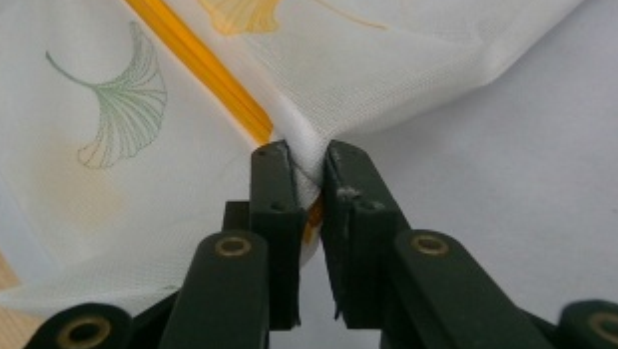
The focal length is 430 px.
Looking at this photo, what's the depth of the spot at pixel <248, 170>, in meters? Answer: 0.160 m
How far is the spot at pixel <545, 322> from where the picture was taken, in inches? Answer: 2.6 in
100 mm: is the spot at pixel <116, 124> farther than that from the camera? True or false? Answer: true
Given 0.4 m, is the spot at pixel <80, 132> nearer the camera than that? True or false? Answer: true
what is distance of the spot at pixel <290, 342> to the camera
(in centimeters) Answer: 14.8 cm
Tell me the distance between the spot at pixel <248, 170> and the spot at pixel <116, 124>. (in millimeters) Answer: 63 mm
